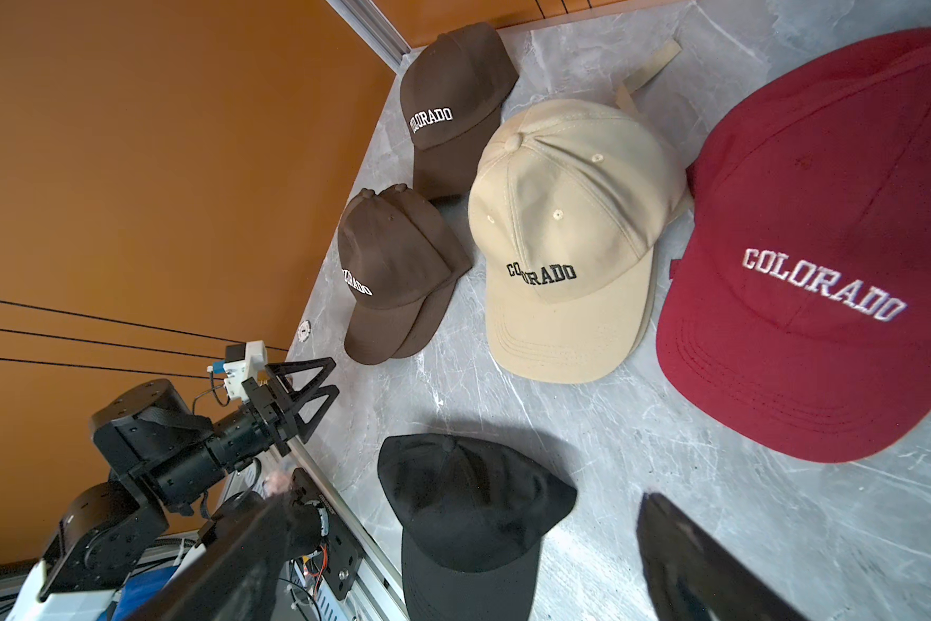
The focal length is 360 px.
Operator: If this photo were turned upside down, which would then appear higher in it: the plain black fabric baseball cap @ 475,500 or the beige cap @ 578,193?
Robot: The plain black fabric baseball cap
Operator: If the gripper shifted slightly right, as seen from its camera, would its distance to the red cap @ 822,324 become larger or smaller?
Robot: Smaller
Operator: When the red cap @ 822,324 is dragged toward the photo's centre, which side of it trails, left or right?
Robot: Right
